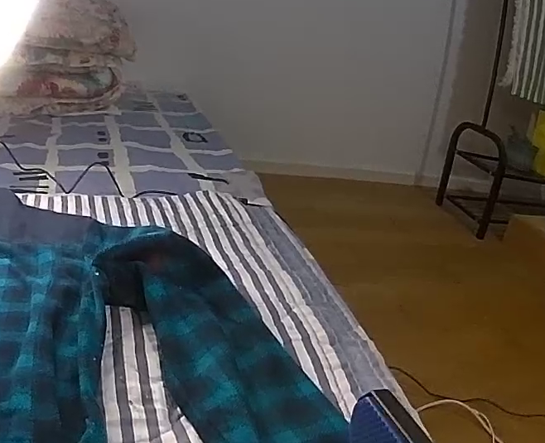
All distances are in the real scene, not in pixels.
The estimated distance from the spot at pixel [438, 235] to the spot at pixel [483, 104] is 0.85 m.
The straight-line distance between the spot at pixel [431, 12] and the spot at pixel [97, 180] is 1.71 m.
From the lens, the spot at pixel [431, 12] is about 1.97 m away.
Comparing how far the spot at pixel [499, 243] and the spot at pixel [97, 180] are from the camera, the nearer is the spot at pixel [97, 180].
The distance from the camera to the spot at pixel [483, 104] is 2.23 m.
